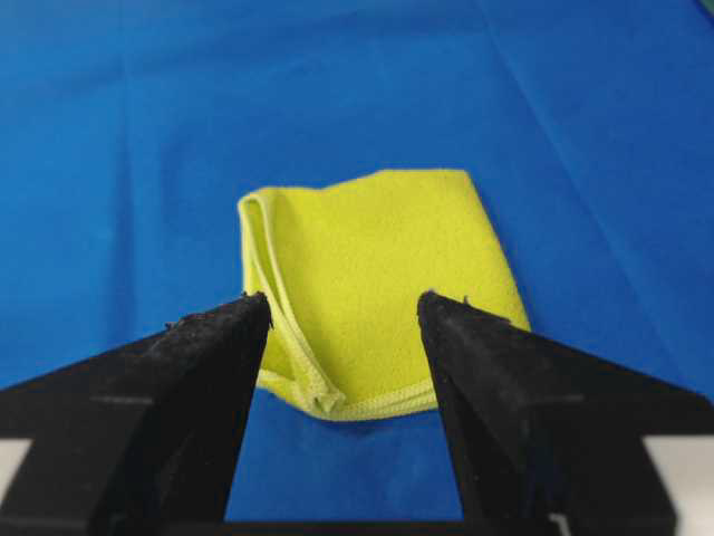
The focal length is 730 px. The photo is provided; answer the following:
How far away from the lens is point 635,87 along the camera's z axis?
50.2 cm

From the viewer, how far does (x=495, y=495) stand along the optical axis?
11.6 cm

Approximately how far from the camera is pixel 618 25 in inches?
21.59

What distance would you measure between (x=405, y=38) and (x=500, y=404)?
50.4 centimetres

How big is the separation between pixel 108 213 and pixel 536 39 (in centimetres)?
33.4

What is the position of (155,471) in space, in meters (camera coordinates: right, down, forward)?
(-0.025, 0.024, 0.092)

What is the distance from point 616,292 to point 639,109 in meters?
0.16

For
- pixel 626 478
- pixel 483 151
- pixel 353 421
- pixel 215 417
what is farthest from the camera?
pixel 483 151

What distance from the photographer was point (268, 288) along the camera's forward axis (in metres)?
0.38

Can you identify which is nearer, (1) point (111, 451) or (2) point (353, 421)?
(1) point (111, 451)

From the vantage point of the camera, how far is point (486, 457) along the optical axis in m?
0.12

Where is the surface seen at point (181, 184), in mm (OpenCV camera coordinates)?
(-111, -61, 470)

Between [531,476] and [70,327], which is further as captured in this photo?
[70,327]

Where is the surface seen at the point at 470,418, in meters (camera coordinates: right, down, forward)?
(0.020, 0.024, 0.126)

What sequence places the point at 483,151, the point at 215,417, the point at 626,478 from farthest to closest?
1. the point at 483,151
2. the point at 215,417
3. the point at 626,478

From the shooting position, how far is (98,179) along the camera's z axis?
0.48 m

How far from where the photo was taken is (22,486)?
7.8cm

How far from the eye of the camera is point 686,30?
539 mm

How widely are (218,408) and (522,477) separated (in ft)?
0.20

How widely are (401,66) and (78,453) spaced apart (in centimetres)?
49.2

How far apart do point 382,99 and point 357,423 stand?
252 millimetres

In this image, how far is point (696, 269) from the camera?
0.40 m

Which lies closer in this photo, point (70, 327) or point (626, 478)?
point (626, 478)
